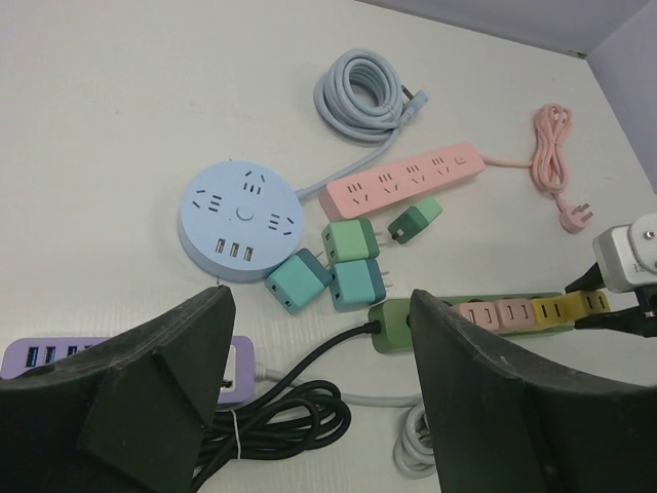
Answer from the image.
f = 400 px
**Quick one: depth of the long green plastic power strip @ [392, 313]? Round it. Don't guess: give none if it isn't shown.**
0.37 m.

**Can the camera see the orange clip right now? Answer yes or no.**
No

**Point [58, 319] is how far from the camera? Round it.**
The depth is 0.29 m.

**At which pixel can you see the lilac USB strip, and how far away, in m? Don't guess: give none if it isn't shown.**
[41, 353], 0.26 m

